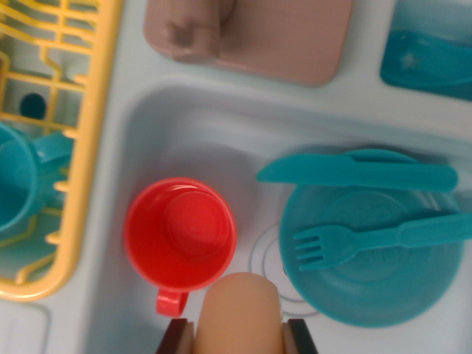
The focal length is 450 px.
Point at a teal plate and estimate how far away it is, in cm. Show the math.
Location: (384, 287)
Edge pixels: (364, 326), (375, 188)
Span in the image = √((375 − 364)² + (326 − 188)²) = 138 px
Physical span ≈ 7.7 cm
Distance = focal length × physical span / span in the image = 450 × 7.7 / 138 = 25.1 cm
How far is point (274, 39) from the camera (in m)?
0.19
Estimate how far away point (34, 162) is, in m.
0.23
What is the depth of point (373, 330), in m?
0.27
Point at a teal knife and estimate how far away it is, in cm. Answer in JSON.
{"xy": [310, 169], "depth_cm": 24.9}
